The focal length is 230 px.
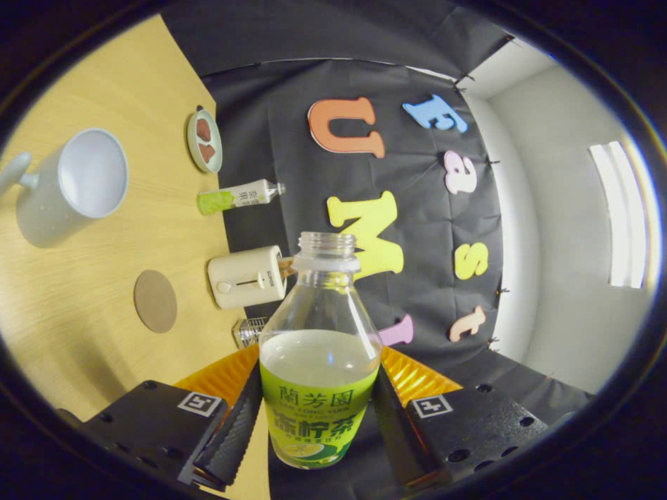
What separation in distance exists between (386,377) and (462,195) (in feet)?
3.454

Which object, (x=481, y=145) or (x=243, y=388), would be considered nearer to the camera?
(x=243, y=388)

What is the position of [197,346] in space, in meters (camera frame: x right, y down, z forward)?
(-0.264, 0.217, 0.348)

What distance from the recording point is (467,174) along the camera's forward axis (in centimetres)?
89.0

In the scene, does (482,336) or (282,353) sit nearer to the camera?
(282,353)

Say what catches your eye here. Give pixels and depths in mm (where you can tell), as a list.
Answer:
- green label (319, 409): 83 mm
- white ceramic cup (71, 186)
- wooden desk (75, 334)
- round brown coaster (155, 301): 269 mm

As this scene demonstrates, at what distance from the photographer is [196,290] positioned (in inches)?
16.37

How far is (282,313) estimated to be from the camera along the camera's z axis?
0.351 feet

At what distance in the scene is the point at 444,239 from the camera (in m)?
0.899

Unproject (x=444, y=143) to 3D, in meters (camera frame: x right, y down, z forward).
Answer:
(0.524, -0.566, 0.853)

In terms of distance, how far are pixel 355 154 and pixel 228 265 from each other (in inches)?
24.36

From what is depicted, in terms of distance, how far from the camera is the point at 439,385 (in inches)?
3.19

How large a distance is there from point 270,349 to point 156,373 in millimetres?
286

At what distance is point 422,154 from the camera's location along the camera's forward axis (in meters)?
0.835

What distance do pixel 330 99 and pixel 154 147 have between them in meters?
0.678

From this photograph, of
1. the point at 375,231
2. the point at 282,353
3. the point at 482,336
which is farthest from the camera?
the point at 482,336

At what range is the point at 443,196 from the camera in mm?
878

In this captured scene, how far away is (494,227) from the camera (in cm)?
96.9
